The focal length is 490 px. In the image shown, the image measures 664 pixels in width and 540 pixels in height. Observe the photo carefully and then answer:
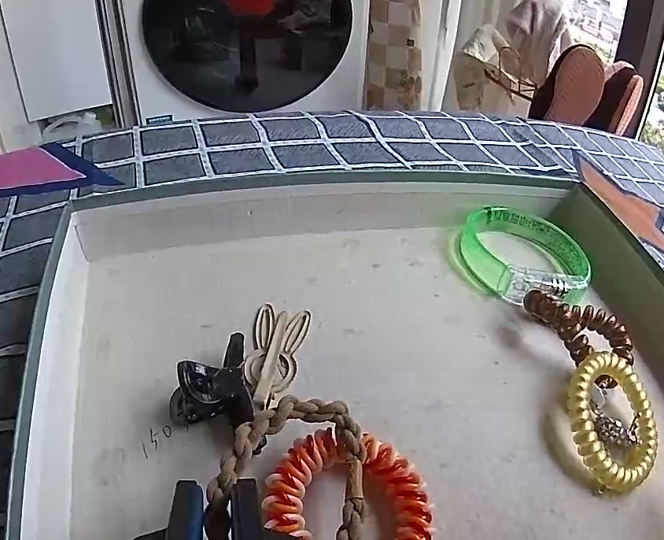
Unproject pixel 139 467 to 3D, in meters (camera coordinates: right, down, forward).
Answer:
(-0.062, 0.064, 0.140)

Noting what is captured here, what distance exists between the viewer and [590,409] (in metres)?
0.169

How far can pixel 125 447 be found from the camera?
145 millimetres

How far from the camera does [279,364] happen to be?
7.01 inches

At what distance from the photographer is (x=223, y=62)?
107.6cm

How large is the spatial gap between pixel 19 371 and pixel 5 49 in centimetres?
103.9

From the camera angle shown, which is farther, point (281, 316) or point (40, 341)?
point (281, 316)

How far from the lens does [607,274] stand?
255 millimetres

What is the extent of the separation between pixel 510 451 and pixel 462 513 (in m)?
0.034

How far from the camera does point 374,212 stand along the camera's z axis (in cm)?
24.9

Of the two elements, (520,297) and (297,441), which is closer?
(297,441)

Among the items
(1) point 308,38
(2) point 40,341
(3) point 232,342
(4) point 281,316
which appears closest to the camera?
(2) point 40,341

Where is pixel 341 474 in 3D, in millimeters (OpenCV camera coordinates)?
(5, 65, 148)

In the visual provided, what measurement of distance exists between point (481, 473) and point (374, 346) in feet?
0.214

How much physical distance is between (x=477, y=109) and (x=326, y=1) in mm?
433

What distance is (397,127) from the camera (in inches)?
14.71

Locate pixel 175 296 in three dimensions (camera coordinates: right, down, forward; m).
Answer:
(-0.068, 0.011, 0.203)

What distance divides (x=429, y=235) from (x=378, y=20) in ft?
3.808

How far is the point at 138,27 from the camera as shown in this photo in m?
0.950

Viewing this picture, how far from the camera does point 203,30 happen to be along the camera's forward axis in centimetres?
100.8

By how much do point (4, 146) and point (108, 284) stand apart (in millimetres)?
789

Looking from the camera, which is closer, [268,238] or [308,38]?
[268,238]

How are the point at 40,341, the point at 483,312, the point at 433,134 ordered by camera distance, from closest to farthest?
the point at 40,341 < the point at 483,312 < the point at 433,134
